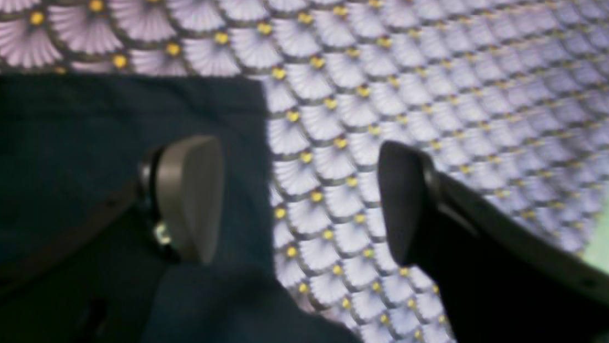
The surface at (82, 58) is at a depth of 5.7 inches.
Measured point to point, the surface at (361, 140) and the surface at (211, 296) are 5.5 inches apart.
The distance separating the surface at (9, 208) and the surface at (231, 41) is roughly 5.4 inches.
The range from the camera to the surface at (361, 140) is 8.3 inches.
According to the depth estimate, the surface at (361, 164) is 8.3 inches from the camera.
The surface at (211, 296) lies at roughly 7.0 inches from the camera.
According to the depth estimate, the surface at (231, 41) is 6.7 inches from the camera.
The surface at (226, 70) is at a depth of 6.8 inches.
